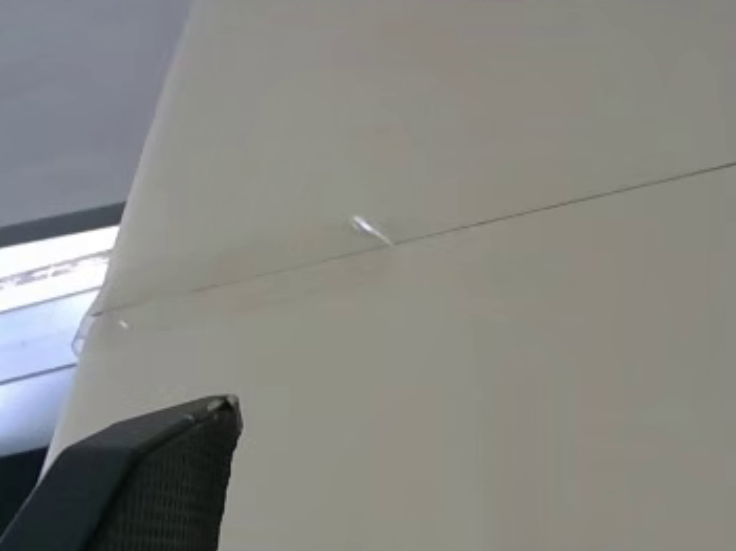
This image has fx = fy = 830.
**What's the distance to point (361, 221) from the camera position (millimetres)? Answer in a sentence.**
Point (361, 221) has a depth from the camera of 377 mm.

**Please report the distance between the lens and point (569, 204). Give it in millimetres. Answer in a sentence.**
Point (569, 204) lies at roughly 341 mm from the camera.

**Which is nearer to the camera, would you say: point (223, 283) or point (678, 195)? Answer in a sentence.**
For point (223, 283) versus point (678, 195), closer to the camera is point (678, 195).

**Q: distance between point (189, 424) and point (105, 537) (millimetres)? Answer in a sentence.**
The real-world distance between point (189, 424) and point (105, 537) is approximately 24 mm.

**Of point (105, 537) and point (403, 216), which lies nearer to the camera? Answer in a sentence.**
Of point (105, 537) and point (403, 216), the shallower in depth is point (105, 537).

